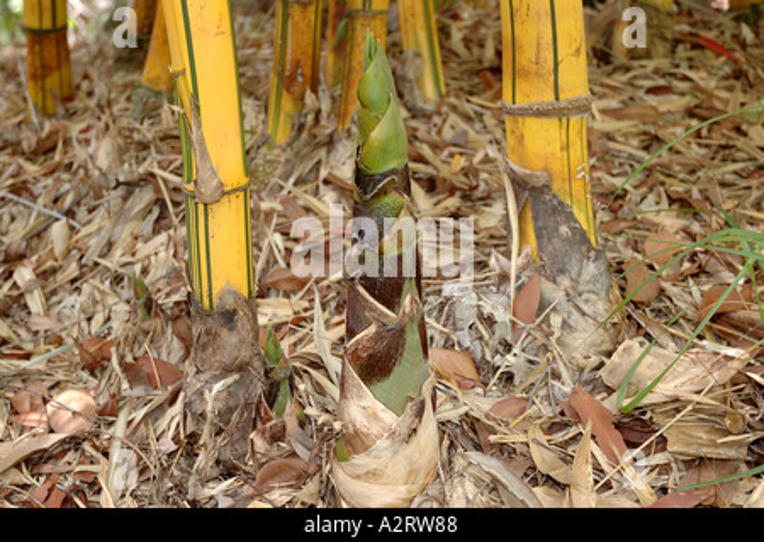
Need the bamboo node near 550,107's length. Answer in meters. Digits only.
0.078
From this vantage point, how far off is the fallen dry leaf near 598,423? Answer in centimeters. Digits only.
112.6
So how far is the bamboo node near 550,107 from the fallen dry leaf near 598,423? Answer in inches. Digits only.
11.1
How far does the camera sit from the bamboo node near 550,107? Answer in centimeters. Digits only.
114.8
